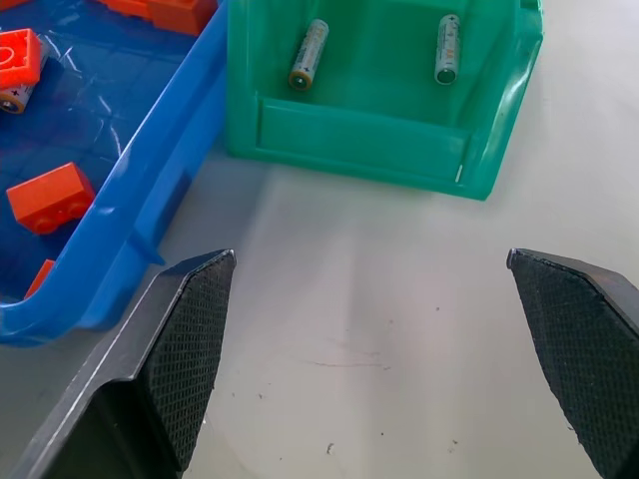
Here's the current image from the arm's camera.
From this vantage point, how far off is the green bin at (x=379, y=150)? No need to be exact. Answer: 19 centimeters.
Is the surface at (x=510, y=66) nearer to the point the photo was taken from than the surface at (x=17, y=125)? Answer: Yep.
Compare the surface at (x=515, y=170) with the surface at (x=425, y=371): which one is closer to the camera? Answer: The surface at (x=425, y=371).
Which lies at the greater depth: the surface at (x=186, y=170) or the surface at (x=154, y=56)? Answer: The surface at (x=154, y=56).
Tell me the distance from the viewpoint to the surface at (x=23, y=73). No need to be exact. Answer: 21 centimeters.
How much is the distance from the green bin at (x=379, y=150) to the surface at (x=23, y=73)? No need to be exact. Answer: 20 centimeters.
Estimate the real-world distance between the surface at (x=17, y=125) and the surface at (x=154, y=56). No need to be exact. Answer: 8 centimeters.
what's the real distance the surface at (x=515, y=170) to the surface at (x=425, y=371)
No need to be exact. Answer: 12 centimeters.
